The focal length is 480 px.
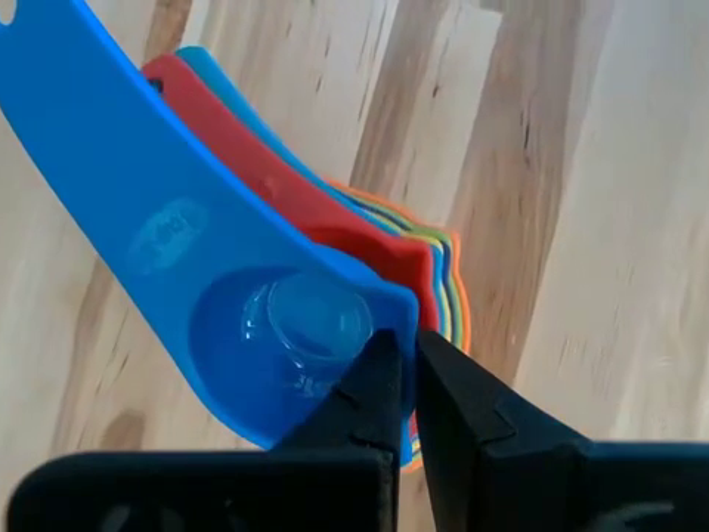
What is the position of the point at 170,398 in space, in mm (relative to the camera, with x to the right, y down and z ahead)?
(-79, 57, 206)

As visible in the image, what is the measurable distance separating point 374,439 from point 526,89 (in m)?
0.185

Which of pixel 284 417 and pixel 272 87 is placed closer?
pixel 284 417

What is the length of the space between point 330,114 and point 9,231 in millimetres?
152

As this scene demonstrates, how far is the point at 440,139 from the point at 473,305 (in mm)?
71

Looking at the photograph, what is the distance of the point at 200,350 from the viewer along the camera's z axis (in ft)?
0.364

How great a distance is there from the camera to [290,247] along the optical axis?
0.323 feet

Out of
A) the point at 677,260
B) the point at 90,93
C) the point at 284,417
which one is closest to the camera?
the point at 90,93

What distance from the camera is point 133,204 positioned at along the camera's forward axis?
98 mm

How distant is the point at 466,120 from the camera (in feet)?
0.663

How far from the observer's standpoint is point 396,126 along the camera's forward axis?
0.204 m

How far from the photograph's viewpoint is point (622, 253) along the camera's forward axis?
19.5cm

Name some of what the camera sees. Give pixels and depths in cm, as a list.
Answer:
- blue measuring cup (222, 297): 10.6 cm
- red cup (279, 181): 13.7 cm

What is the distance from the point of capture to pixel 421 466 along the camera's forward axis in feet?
0.653

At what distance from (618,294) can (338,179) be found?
0.413 feet

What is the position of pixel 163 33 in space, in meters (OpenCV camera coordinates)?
(-0.085, -0.103, 0.213)

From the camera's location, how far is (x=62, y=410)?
0.687 feet

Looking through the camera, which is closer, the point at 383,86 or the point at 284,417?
the point at 284,417
